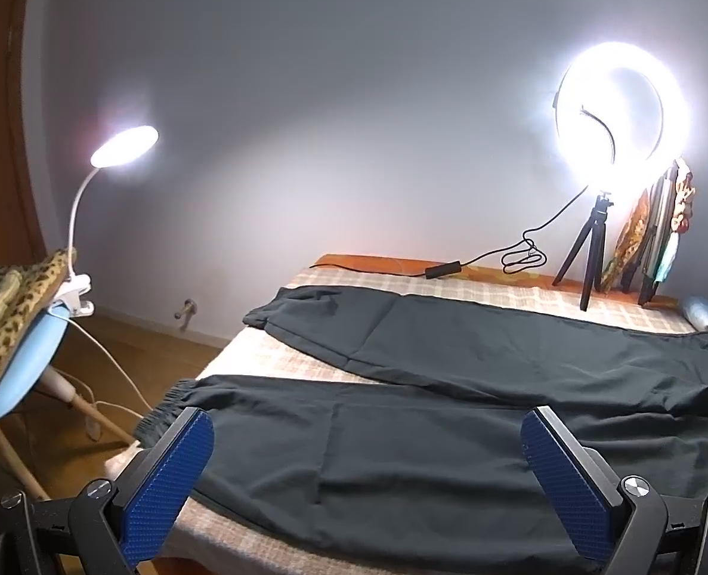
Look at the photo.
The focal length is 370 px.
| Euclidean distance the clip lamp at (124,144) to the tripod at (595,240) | 73.9 cm |
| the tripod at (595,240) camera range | 52.2 cm |
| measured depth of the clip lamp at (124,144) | 40.1 cm |
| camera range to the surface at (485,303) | 56.0 cm |
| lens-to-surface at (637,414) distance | 30.6 cm |
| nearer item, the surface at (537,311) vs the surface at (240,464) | the surface at (240,464) |
